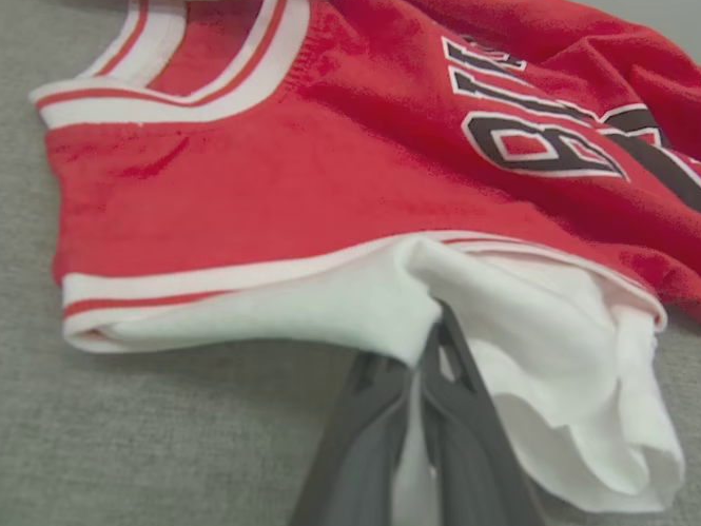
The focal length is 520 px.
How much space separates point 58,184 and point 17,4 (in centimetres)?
11.2

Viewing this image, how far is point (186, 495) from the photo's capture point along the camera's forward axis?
0.360ft

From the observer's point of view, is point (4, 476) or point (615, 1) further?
point (615, 1)

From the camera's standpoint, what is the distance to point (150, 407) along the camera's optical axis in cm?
11.9

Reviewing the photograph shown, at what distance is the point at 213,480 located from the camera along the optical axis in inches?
4.42

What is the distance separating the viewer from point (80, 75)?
18.7 centimetres

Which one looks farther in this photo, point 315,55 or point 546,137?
point 315,55

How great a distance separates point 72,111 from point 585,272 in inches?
6.02

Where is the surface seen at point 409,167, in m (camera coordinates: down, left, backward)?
(-0.034, -0.021, -0.184)

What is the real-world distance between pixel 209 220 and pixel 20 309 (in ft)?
0.157

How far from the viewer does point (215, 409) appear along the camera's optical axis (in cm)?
12.1

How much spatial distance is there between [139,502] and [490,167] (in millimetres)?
140

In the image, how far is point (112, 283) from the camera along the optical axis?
0.418 ft

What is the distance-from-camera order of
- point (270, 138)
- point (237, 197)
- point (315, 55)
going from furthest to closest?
point (315, 55) > point (270, 138) > point (237, 197)

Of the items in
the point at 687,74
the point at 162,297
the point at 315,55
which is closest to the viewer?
the point at 162,297

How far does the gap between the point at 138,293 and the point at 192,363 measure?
0.066 ft

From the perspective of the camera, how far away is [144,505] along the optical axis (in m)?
0.108

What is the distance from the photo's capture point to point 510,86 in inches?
7.37

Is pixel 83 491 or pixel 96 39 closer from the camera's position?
pixel 83 491

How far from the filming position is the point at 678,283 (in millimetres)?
157

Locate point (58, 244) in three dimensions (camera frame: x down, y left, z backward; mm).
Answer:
(-4, 69, -133)

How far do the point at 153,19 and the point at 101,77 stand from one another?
0.064 m

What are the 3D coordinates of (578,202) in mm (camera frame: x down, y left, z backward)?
(-21, -78, -169)
